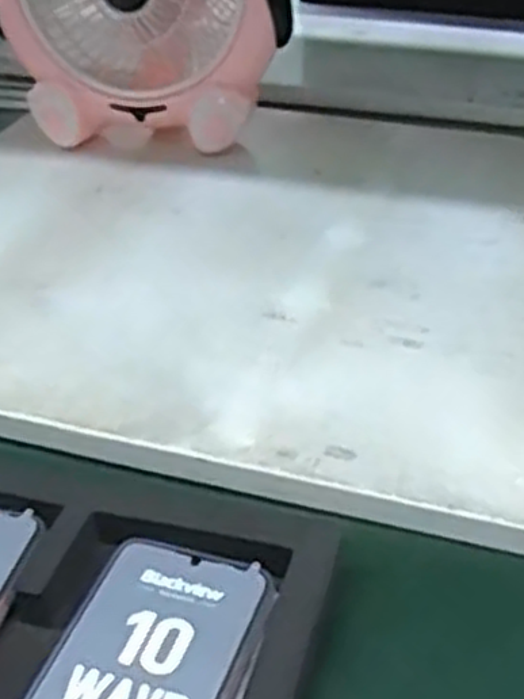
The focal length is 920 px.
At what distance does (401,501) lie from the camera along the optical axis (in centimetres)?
46.7

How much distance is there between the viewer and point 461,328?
0.58 m

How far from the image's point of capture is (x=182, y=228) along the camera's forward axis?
2.308 feet

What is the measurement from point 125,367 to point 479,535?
23.3 cm

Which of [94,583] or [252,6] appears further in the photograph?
[252,6]

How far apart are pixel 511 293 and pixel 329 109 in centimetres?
34.5

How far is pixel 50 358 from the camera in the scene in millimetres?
580

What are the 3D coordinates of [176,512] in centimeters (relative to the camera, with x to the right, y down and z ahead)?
(-4.2, 8.0, 46.8)

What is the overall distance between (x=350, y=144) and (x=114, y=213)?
0.746ft

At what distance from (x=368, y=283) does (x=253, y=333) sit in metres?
0.10

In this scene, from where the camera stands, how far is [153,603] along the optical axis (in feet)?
1.40

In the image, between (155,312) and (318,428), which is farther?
(155,312)

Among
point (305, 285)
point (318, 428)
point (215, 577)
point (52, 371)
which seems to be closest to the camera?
point (215, 577)

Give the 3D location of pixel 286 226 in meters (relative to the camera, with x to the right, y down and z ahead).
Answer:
(0.019, -0.093, 0.695)

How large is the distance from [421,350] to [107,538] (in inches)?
8.77

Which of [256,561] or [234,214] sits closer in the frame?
[256,561]

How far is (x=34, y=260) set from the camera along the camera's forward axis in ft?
2.20

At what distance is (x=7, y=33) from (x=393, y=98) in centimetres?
37.0

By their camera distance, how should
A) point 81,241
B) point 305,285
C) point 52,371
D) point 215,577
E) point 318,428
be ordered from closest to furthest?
point 215,577 → point 318,428 → point 52,371 → point 305,285 → point 81,241

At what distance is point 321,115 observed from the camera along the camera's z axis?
0.86m

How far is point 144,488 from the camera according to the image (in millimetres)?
484

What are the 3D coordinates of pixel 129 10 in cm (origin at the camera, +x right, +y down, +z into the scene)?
(-11.1, -28.5, 76.8)

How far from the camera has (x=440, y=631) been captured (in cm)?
42.2
